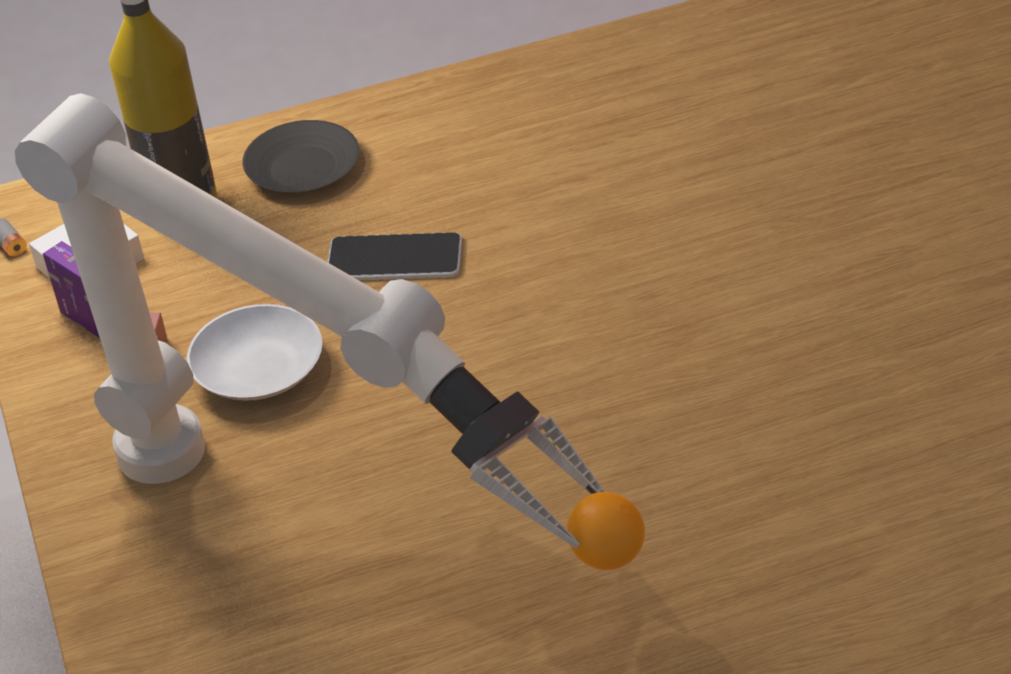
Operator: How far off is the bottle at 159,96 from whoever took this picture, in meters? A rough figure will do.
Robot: By my estimate, the bottle at 159,96 is 2.4 m from the camera.
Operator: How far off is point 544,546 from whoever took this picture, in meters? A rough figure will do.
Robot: By my estimate, point 544,546 is 2.1 m from the camera.
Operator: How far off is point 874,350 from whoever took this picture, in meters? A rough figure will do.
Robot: By my estimate, point 874,350 is 2.3 m from the camera.
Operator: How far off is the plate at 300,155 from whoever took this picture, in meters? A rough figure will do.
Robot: By my estimate, the plate at 300,155 is 2.6 m from the camera.
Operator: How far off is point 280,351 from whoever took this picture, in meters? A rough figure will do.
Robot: By my estimate, point 280,351 is 2.3 m from the camera.
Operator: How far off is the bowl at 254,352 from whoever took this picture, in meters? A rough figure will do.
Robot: By my estimate, the bowl at 254,352 is 2.3 m from the camera.
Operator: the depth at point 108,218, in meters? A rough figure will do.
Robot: The distance between the camera and point 108,218 comes out to 2.0 m.
